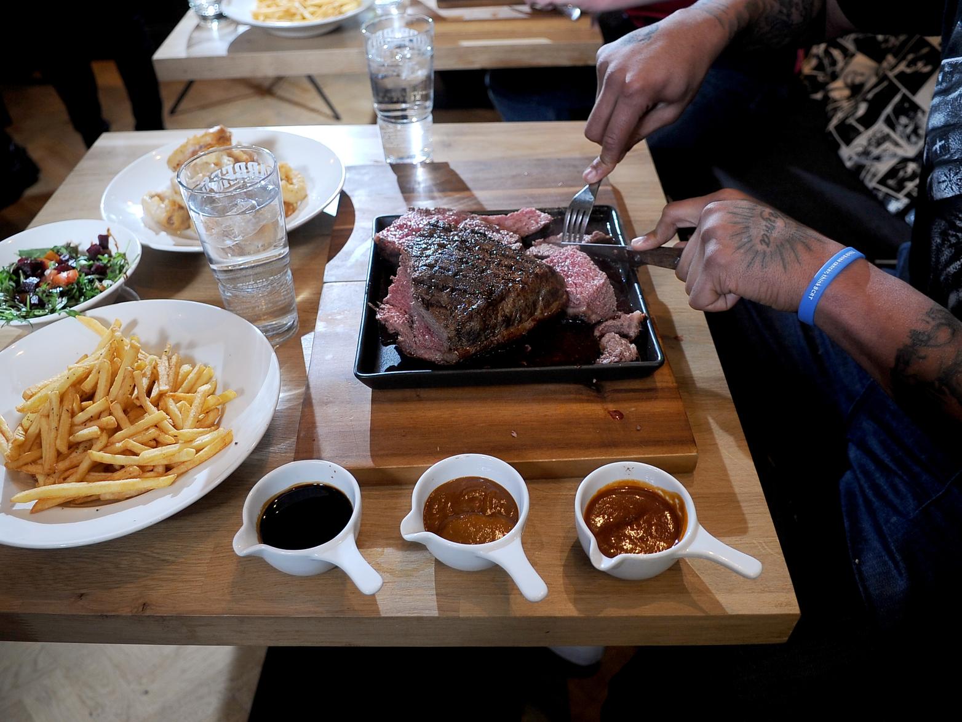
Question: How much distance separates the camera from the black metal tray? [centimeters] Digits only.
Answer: 71.4

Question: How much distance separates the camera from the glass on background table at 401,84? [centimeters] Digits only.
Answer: 94.5

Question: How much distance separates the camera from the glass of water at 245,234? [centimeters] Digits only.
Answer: 71.6

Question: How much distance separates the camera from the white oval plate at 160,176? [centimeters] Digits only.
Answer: 90.6

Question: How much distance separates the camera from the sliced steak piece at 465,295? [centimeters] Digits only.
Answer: 70.8

